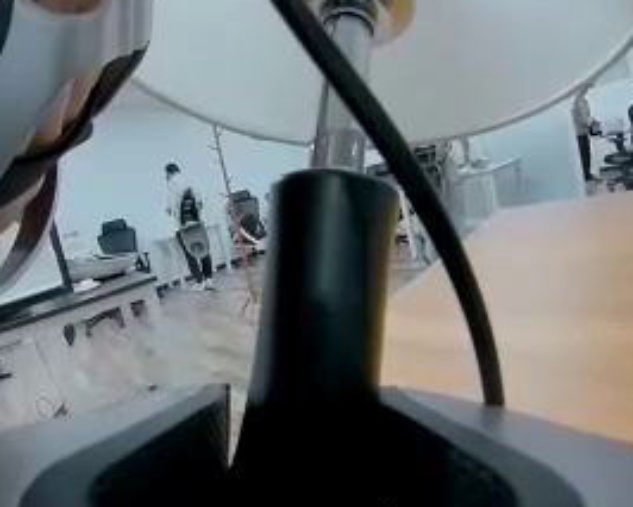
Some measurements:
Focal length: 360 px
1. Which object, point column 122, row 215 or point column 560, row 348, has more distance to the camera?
Point column 122, row 215.
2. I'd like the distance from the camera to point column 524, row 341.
363 mm.
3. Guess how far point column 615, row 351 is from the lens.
289 mm.
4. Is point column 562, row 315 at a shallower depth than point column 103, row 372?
Yes.
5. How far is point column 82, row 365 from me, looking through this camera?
2598 mm.
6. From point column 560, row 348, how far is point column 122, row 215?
5148 mm.
